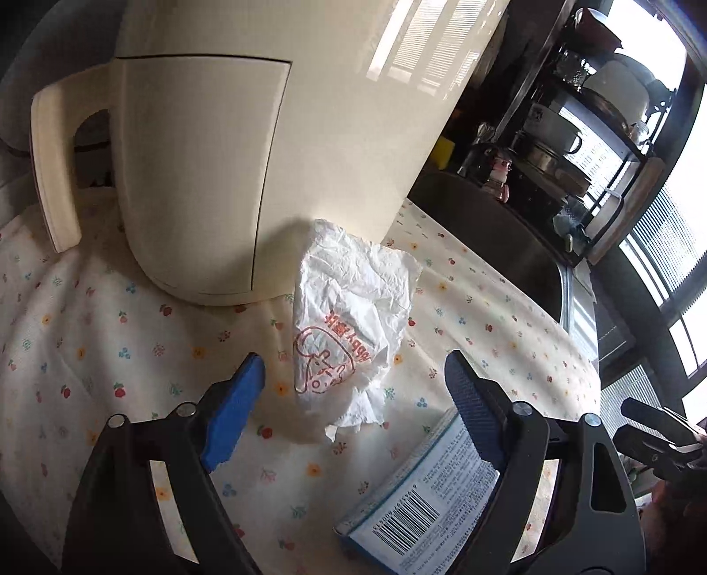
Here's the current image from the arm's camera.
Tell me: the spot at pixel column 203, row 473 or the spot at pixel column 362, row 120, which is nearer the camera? The spot at pixel column 203, row 473.
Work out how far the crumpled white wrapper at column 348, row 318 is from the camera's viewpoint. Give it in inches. 4.8in.
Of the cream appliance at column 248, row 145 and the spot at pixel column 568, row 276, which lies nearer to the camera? The cream appliance at column 248, row 145.
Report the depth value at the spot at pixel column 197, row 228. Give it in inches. 3.7in.
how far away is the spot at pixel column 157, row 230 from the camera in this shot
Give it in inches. 3.7in.
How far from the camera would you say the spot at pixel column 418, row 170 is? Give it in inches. 6.6in.
